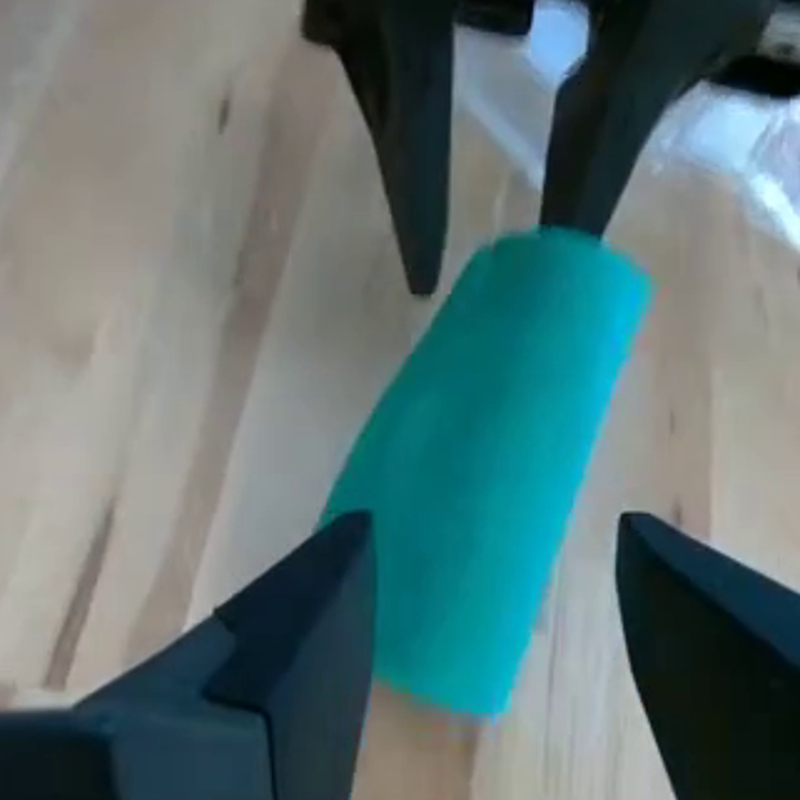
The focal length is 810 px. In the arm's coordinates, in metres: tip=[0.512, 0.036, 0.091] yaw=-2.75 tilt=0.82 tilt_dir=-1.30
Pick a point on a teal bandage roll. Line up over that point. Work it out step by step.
Teal bandage roll: pixel (474, 444)
Going straight down, the gripper lands at: (446, 619)
Gap right in the image ≈ 0.004 m
Gap up in the image ≈ 0.032 m
Image right, in the arm's axes = (cos(yaw), sin(yaw)) = (cos(-2.75), sin(-2.75)) = (-0.924, -0.382)
Image up, in the arm's axes = (-sin(yaw), cos(yaw)) = (0.382, -0.924)
Move = gap right × image right + gap up × image up = 0.004 × (-0.924, -0.382) + 0.032 × (0.382, -0.924) = (0.009, -0.031) m
New position = tip + move = (0.512, 0.036) + (0.009, -0.031) = (0.521, 0.005) m
Distance to move = √(0.009² + (-0.031)²) = 0.032 m
Lined up already (within 0.02 m)? 0.032 ≥ 0.02, so no
